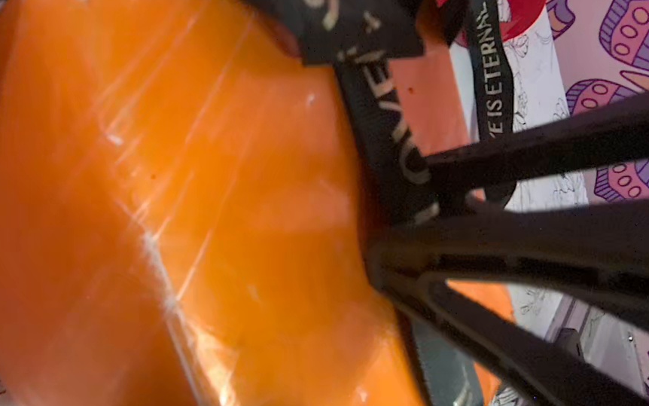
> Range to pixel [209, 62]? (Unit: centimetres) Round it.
About 9 centimetres.
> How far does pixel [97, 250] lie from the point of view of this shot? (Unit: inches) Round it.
Maybe 3 inches.
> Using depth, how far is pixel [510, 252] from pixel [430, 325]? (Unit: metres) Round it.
I get 0.03 metres.
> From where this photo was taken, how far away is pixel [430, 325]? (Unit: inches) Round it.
It's about 5 inches away.
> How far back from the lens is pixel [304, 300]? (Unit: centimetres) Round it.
It's 10 centimetres away.
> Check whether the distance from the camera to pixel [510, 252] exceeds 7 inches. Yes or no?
No.
